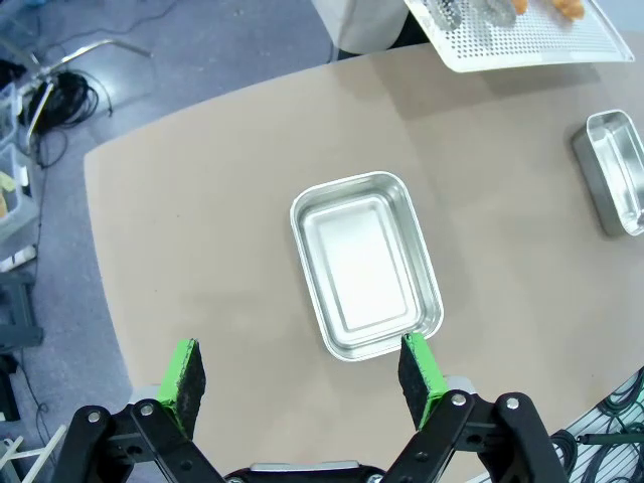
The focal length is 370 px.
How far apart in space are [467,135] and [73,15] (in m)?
2.234

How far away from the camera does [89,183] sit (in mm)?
432

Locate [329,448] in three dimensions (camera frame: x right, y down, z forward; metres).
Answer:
(0.009, 0.244, 0.397)

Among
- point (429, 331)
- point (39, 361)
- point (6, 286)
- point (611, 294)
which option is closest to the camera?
point (429, 331)

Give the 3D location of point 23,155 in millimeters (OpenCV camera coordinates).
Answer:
(-1409, -431, 1276)

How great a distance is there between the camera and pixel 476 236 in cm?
42.8

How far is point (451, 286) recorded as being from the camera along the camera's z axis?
1.380 feet

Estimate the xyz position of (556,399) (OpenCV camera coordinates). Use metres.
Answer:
(0.325, 0.212, 0.401)

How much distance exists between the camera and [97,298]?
4.183 feet

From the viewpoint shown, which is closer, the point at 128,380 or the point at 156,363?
the point at 156,363

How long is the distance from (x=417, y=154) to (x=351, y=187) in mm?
104

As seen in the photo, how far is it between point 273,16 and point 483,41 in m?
1.401

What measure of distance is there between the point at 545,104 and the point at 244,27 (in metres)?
1.404

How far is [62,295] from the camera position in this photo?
4.204 ft

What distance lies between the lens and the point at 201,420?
400mm

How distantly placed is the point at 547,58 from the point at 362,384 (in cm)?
46.2

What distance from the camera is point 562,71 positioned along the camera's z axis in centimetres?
46.1

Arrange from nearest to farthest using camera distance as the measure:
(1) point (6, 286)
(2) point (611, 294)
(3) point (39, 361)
(2) point (611, 294), (1) point (6, 286), (3) point (39, 361)

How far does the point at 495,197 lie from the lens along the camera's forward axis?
434mm

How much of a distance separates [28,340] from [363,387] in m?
1.568

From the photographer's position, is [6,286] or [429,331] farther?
[6,286]

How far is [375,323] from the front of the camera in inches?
16.36
